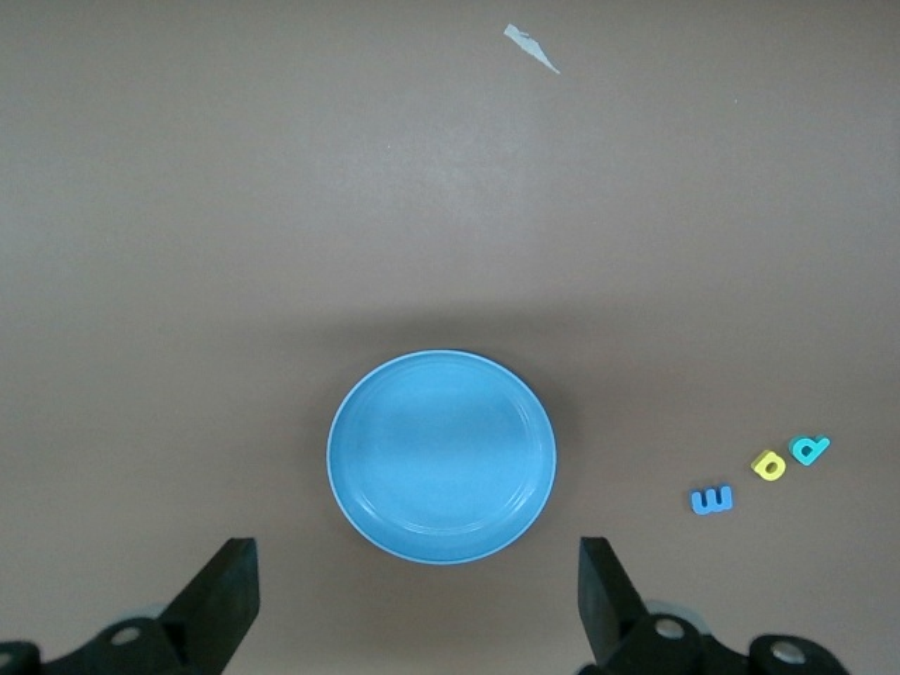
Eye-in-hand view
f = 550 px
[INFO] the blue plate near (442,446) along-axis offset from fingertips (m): 0.318
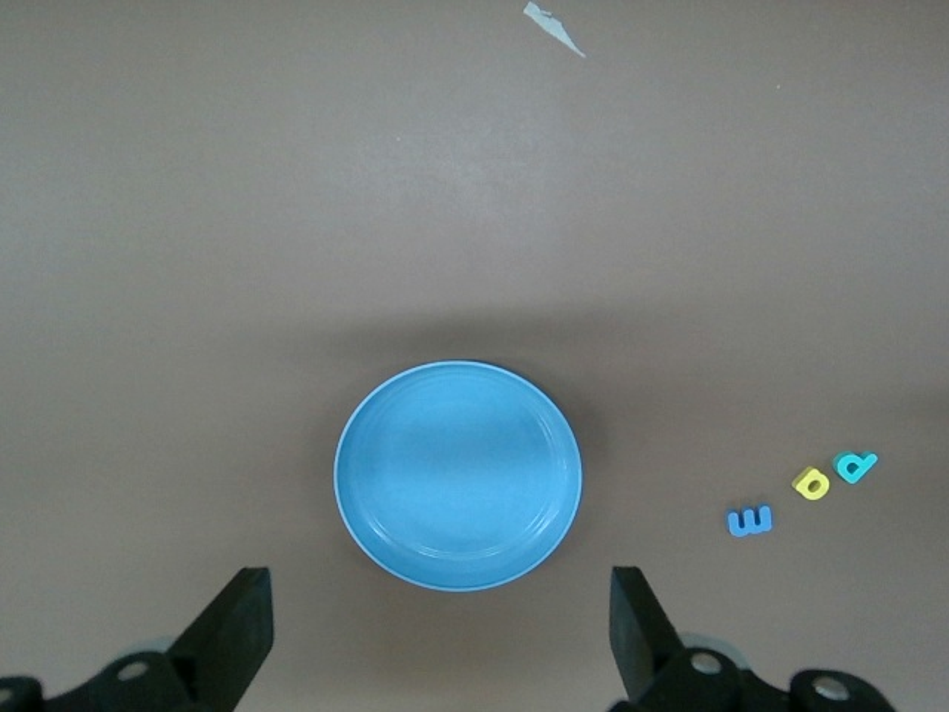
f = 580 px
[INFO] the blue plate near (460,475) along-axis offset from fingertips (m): 0.308
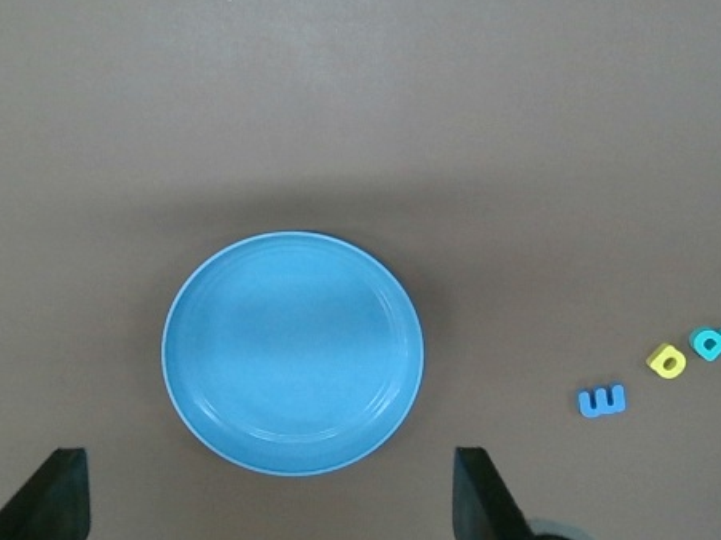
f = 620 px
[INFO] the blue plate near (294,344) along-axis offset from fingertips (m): 0.316
